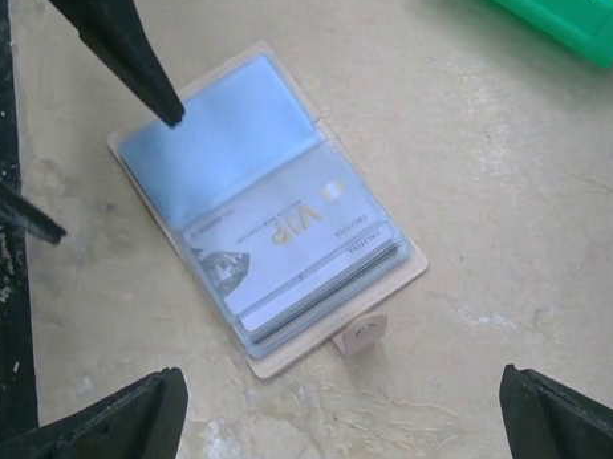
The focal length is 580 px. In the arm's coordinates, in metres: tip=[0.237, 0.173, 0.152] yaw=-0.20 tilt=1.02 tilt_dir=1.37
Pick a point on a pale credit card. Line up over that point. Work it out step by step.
Pale credit card: pixel (304, 214)
Spot straight below the gripper: (342, 408)
Gap right in the picture ≈ -0.019 m
Gap up in the picture ≈ 0.094 m
Picture right, in the arm's axes = (cos(yaw), sin(yaw)) = (cos(-0.20), sin(-0.20)) = (0.980, -0.199)
Picture up, in the arm's axes = (-sin(yaw), cos(yaw)) = (0.199, 0.980)
Move = gap right * picture right + gap up * picture up = -0.019 * (0.980, -0.199) + 0.094 * (0.199, 0.980) = (0.000, 0.096) m
Goal = tip + move = (0.237, 0.173) + (0.000, 0.096) = (0.237, 0.269) m
Distance to move = sqrt(0.000^2 + 0.096^2) = 0.096 m
Lined up before the move (within 0.02 m)? 0.096 >= 0.02, so no
